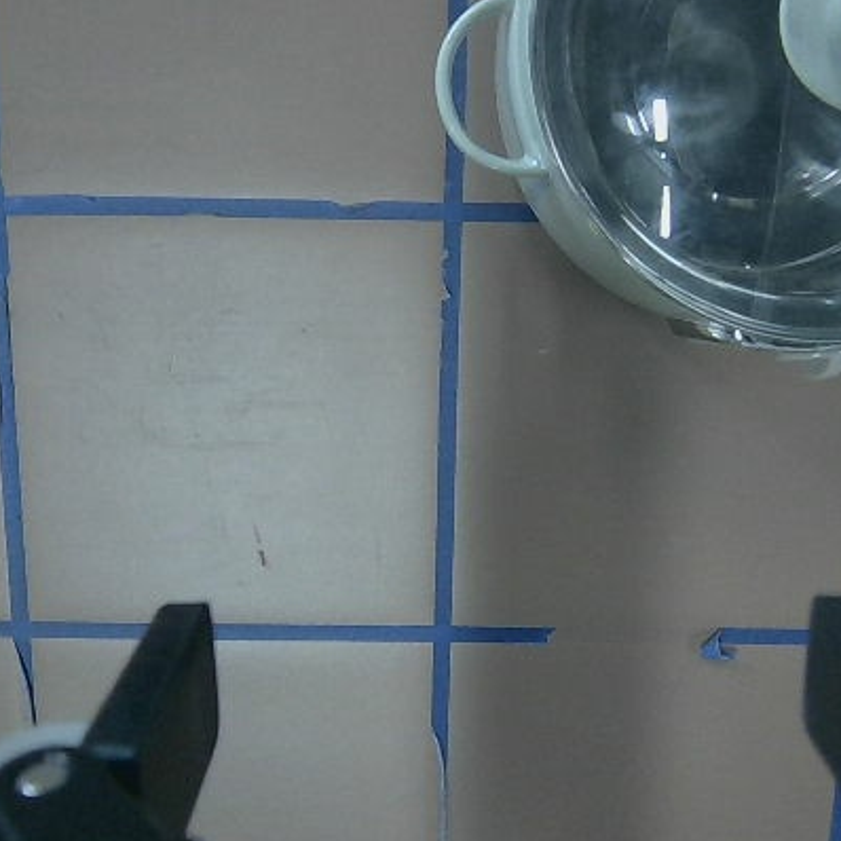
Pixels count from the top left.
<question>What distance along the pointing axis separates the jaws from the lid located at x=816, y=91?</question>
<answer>21.4 cm</answer>
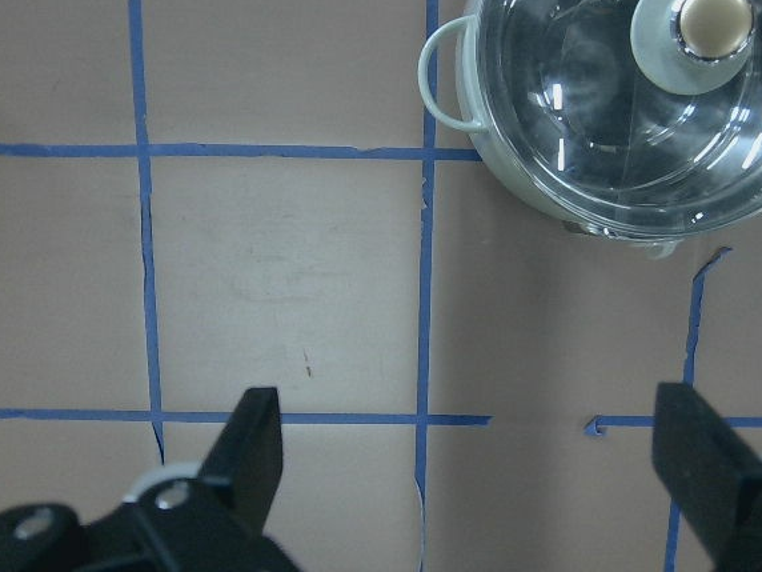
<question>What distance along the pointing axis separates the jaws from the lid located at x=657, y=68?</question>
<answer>21.5 cm</answer>
